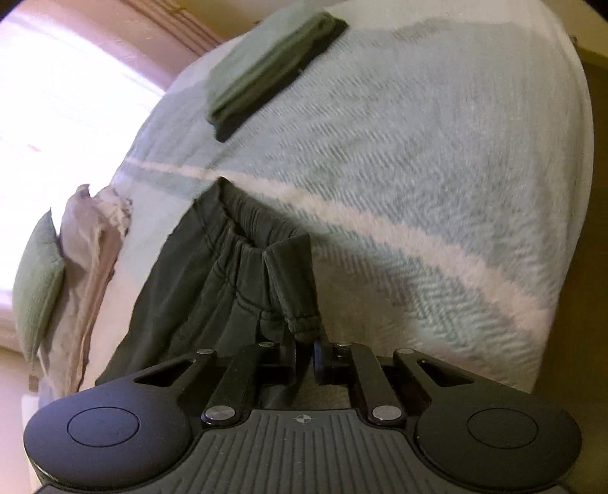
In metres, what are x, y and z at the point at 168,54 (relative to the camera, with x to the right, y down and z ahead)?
(-0.770, -1.202, 1.265)

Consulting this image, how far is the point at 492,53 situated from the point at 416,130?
0.139 m

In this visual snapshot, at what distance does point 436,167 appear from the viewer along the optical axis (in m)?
0.215

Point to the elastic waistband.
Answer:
(293, 281)

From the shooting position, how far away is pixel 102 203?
0.710 metres

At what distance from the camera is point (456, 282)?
0.588 feet

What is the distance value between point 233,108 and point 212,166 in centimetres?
10.7

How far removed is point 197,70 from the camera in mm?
817

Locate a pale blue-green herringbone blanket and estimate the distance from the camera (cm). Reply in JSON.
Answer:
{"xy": [437, 170], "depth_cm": 21.3}

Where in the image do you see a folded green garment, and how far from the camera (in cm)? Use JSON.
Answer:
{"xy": [274, 64], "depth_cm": 39.1}

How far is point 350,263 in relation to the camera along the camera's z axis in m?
0.238

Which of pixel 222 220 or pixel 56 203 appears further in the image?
pixel 56 203

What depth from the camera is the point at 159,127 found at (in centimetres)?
82.4

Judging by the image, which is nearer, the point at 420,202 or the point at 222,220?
the point at 420,202

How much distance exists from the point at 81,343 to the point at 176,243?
62.4cm

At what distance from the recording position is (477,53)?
0.201m

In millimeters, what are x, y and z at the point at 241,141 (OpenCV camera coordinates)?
(-88, -181, 422)

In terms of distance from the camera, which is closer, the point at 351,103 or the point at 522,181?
the point at 522,181

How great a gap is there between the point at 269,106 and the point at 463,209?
0.349 m

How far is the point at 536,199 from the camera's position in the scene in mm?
151
